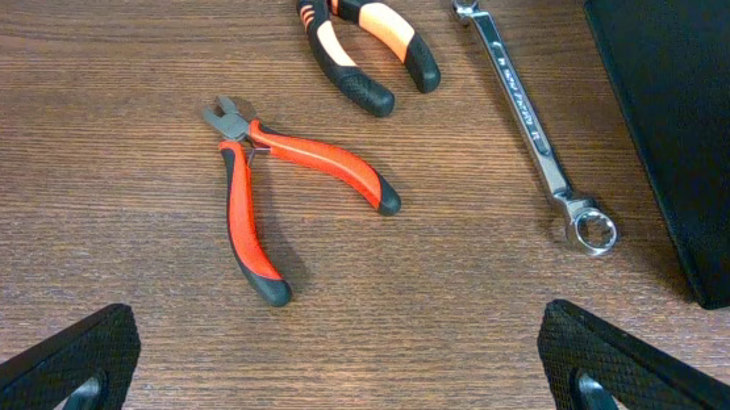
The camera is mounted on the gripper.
The wrench lies ahead of the gripper tips, along the gripper axis, by 0.092 metres.
The red pliers located at (312, 154) lie ahead of the gripper tips, along the gripper axis, by 0.113 metres.
Measured against the claw, the wrench lies right.
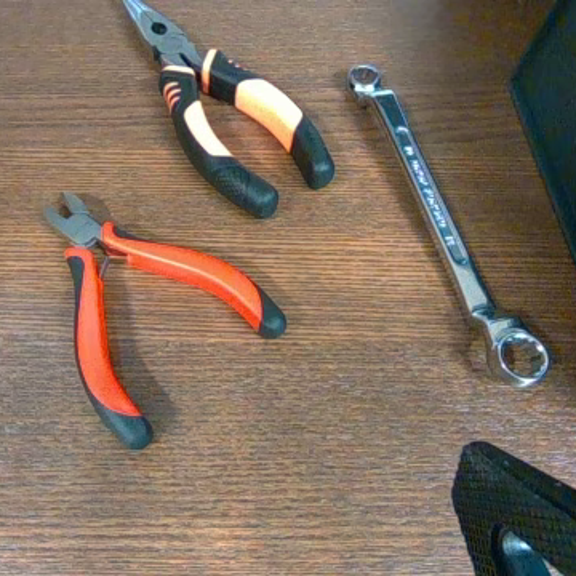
The red pliers located at (189, 266) lie ahead of the gripper tips, along the gripper axis, by 0.112 metres.
The wrench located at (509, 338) lies ahead of the gripper tips, along the gripper axis, by 0.090 metres.
Measured against the claw, the wrench lies right.
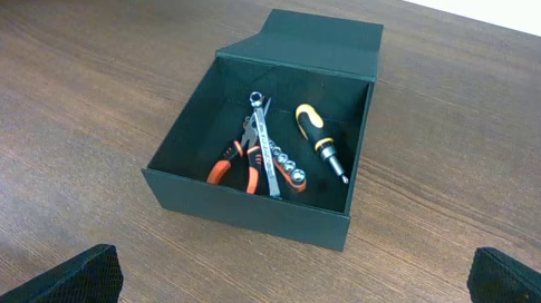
The red pliers located at (247, 145) lie ahead of the gripper tips, along the gripper axis, by 0.318 metres.
The yellow-black screwdriver lies ahead of the gripper tips, along the gripper axis, by 0.340 metres.
Measured against the claw, the red pliers located at (247, 145) lie left.
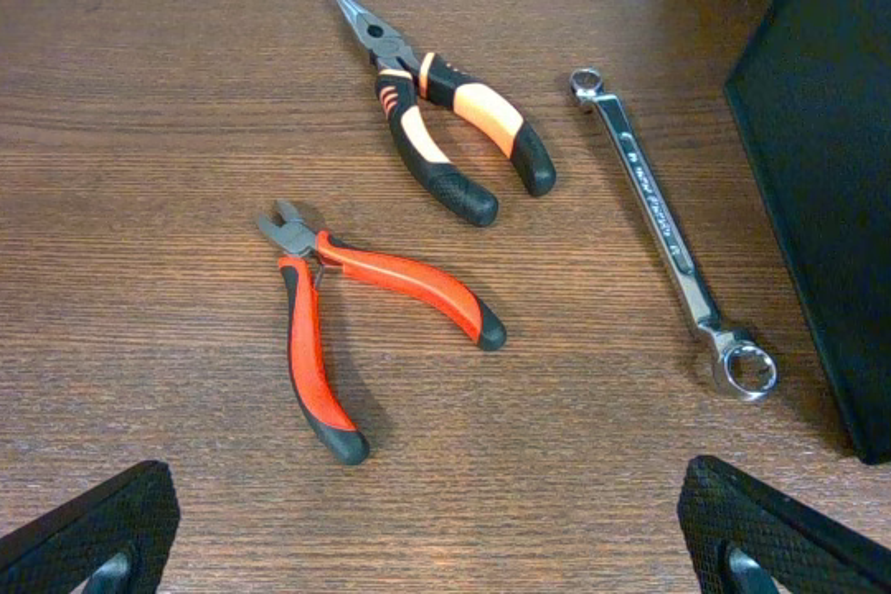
The red pliers located at (395, 273) lie ahead of the gripper tips, along the gripper axis, by 0.113 metres.
The wrench lies ahead of the gripper tips, along the gripper axis, by 0.090 metres.
Measured against the claw, the red pliers located at (395, 273) lie left.
